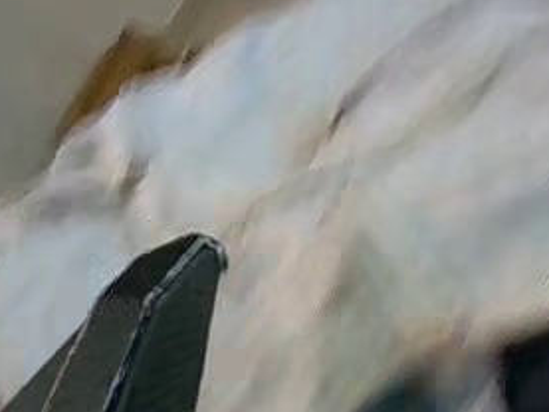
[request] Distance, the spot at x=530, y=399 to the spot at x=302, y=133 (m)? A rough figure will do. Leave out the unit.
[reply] 0.11
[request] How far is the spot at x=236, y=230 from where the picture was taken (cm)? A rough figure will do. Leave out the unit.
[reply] 19
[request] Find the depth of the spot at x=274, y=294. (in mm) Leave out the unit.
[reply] 170
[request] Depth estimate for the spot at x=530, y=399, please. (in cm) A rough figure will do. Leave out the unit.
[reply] 14
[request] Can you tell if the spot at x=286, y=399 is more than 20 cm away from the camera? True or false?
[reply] false
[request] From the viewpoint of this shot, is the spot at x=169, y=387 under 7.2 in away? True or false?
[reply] true
